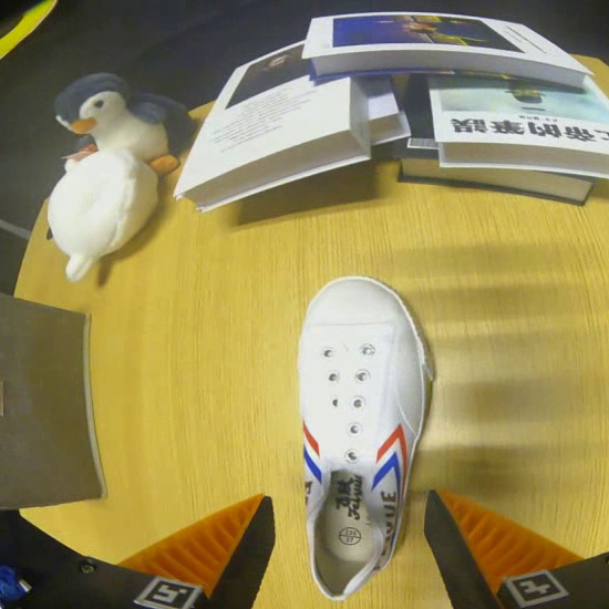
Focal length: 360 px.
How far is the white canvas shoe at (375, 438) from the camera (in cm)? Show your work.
Physical span: about 7.4 cm
Opposite edges: (302, 438), (420, 438)
Span in the image = 420 - 302 = 118 px
Depth = focal length * physical span / span in the image = 360 * 7.4 / 118 = 22.6 cm
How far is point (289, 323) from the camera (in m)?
0.295
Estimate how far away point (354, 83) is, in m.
0.206
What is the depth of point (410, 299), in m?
0.270
